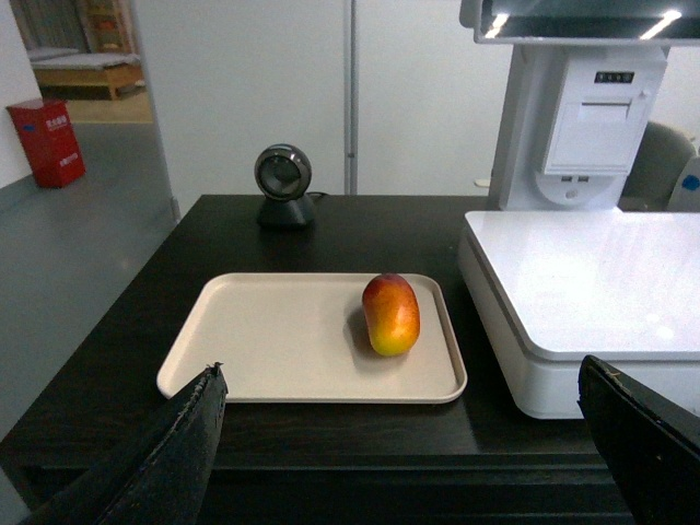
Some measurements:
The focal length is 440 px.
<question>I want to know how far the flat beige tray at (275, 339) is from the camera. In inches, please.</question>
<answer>~19.5in</answer>
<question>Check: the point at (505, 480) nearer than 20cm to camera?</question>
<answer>no</answer>
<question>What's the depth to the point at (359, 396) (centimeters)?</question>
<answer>~41.1cm</answer>
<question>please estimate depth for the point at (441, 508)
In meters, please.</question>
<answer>~0.382m</answer>
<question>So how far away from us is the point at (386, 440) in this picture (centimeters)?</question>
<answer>~38.4cm</answer>
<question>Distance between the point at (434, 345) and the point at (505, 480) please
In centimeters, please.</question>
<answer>~15.7cm</answer>
